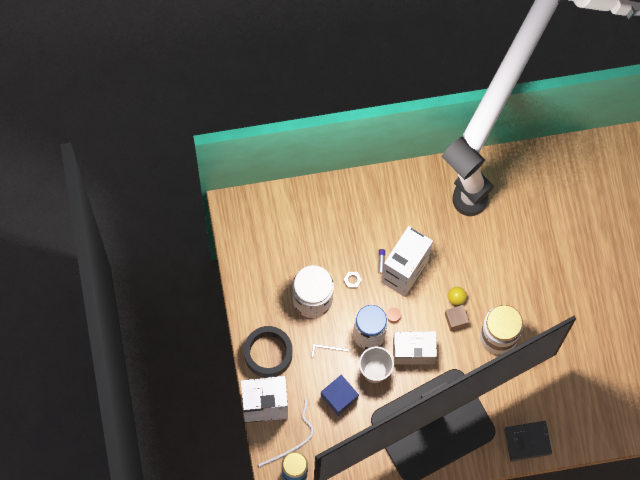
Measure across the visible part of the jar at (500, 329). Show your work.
Real span: about 7.5 cm
Edge pixels: (484, 322), (518, 337)
Apparent span = sqrt((518 - 484)^2 + (337 - 322)^2) = 37 px
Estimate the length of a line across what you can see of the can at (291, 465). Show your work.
Real span: about 5.2 cm
Edge pixels: (281, 465), (307, 465)
Apparent span = 307 - 281 = 26 px
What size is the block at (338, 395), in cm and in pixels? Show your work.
Real span: about 6.1 cm
Edge pixels: (328, 405), (350, 385)
Apparent span = sqrt((350 - 328)^2 + (405 - 385)^2) = 30 px
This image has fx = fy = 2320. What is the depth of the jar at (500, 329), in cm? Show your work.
Distance = focal length * real span / apparent span = 2320 * 7.5 / 37 = 470.3 cm
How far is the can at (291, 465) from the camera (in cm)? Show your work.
Distance = focal length * real span / apparent span = 2320 * 5.2 / 26 = 464.0 cm
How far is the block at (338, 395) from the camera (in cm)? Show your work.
Distance = focal length * real span / apparent span = 2320 * 6.1 / 30 = 471.7 cm
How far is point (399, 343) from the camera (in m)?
4.751
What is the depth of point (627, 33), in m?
5.644
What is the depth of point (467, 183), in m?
4.632
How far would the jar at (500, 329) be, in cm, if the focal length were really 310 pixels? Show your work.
Distance = focal length * real span / apparent span = 310 * 7.5 / 37 = 62.8 cm
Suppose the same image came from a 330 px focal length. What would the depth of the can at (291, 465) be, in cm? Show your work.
Distance = focal length * real span / apparent span = 330 * 5.2 / 26 = 66.0 cm
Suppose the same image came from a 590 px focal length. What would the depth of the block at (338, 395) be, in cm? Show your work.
Distance = focal length * real span / apparent span = 590 * 6.1 / 30 = 120.0 cm
